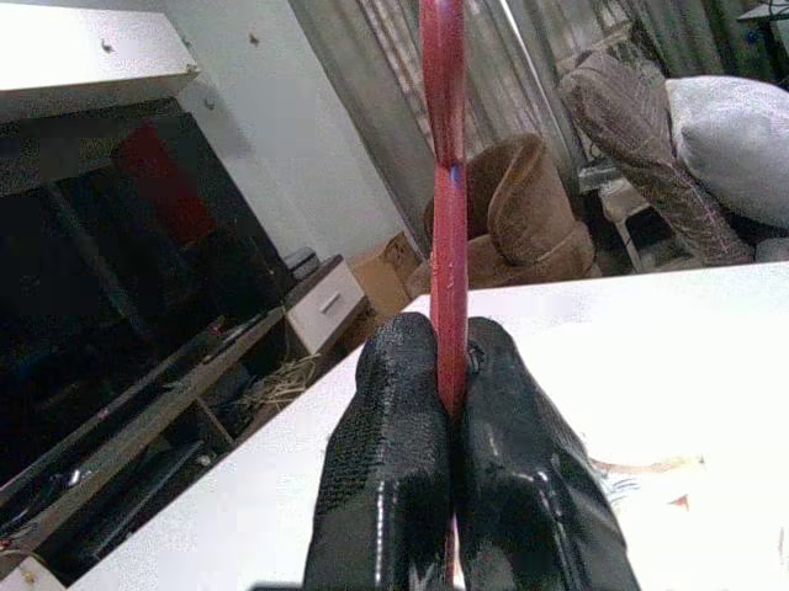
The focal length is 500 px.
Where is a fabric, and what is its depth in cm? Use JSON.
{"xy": [623, 113], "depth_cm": 78.1}
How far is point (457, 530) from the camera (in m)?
0.069
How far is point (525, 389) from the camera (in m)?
0.069
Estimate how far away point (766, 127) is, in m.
0.713
